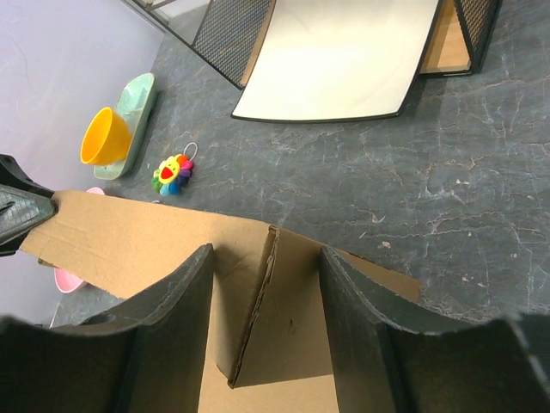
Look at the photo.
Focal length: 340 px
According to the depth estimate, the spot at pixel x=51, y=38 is 25.1 inches from the camera.
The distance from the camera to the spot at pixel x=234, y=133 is 18.1 inches.
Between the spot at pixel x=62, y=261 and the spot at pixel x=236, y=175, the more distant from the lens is the spot at pixel x=236, y=175.
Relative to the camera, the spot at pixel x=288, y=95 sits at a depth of 14.4 inches.
